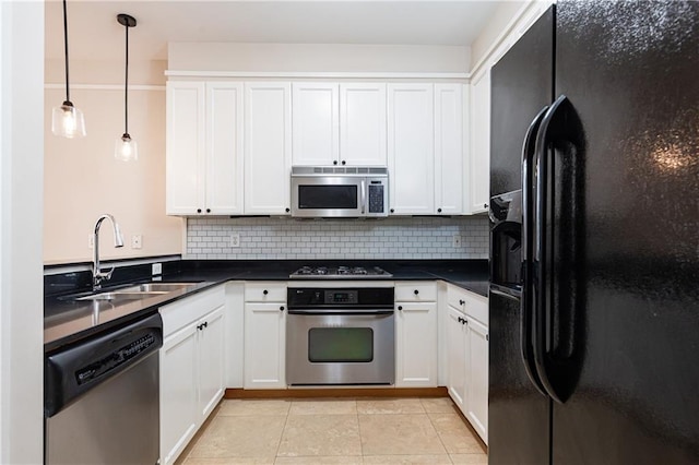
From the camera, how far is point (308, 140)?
9.20 feet

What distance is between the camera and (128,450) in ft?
4.29

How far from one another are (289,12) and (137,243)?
2277 mm

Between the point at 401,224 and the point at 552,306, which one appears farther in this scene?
the point at 401,224

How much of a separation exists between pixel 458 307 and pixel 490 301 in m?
1.16

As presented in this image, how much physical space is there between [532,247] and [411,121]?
229 cm

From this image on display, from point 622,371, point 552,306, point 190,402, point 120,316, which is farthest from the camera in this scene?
point 190,402

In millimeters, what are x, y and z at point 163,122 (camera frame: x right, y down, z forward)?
(-1642, -968, 3084)

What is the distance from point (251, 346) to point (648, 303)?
2413 mm

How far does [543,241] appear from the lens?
720mm

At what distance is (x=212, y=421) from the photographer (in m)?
2.22

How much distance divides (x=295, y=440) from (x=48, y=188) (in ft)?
9.57

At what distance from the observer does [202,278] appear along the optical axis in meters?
2.46

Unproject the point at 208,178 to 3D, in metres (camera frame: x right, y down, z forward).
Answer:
(-1.13, -0.43, 2.79)

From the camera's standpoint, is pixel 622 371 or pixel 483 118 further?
pixel 483 118

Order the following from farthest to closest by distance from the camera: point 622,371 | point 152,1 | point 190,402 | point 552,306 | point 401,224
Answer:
point 401,224
point 152,1
point 190,402
point 552,306
point 622,371

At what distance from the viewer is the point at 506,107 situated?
3.42 feet

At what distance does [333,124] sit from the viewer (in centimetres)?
281

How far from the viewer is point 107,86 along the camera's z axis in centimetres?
304

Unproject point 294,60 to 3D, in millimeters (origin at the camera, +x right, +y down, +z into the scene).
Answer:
(-453, -1411, 2869)

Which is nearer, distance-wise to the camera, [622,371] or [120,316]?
[622,371]

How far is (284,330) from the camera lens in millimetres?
2523

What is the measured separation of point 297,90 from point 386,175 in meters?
0.98
